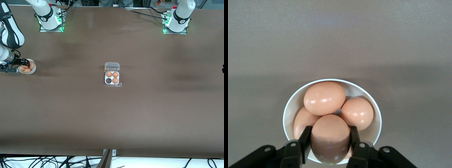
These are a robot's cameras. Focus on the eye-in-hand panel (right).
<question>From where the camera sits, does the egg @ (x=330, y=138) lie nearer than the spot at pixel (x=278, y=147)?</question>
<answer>Yes</answer>
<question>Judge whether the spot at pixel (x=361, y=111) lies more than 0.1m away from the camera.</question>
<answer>Yes</answer>
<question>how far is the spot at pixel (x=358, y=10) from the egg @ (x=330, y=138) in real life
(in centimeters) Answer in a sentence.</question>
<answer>The actual distance between the egg @ (x=330, y=138) and the spot at pixel (x=358, y=10) is close to 15.3cm.</answer>
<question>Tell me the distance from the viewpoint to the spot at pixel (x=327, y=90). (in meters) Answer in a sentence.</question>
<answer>Looking through the camera, the spot at pixel (x=327, y=90) is about 0.157m away.</answer>
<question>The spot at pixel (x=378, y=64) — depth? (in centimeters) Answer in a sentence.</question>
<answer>The estimated depth of the spot at pixel (x=378, y=64) from the camera is 18.6cm.</answer>
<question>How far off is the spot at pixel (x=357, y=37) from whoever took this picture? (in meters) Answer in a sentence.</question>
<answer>The depth of the spot at pixel (x=357, y=37) is 0.177m.</answer>
